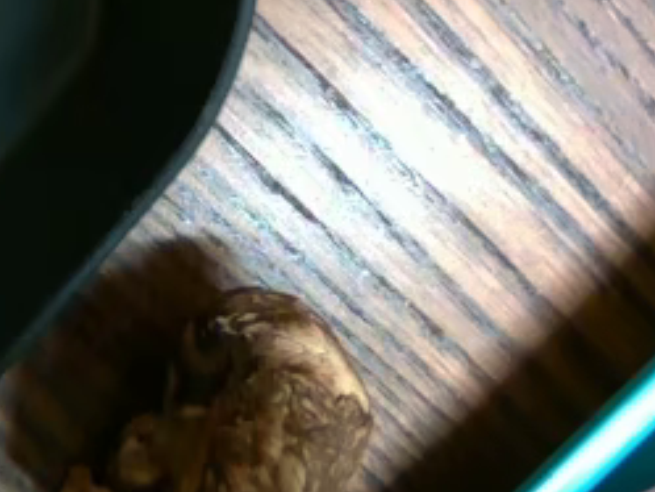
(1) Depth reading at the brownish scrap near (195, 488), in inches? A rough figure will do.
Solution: Approximately 4 inches.
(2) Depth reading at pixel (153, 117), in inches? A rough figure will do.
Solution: Approximately 4 inches.
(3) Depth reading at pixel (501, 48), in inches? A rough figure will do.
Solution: Approximately 5 inches.
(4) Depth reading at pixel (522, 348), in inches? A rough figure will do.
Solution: Approximately 5 inches.
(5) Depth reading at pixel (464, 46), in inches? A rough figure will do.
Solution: Approximately 4 inches.
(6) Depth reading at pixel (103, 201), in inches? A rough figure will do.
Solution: Approximately 4 inches.
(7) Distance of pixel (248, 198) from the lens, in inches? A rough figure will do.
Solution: 4 inches or so.
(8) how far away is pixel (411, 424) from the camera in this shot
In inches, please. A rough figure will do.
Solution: 5 inches.
